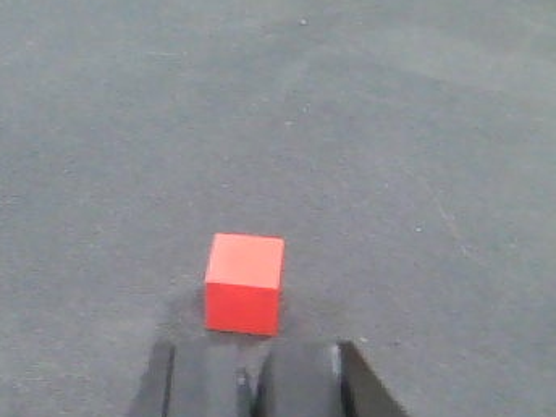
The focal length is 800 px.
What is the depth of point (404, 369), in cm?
37.8
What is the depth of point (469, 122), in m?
0.539
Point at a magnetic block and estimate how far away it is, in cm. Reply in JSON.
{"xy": [243, 272], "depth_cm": 37.9}
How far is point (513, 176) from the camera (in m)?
0.494
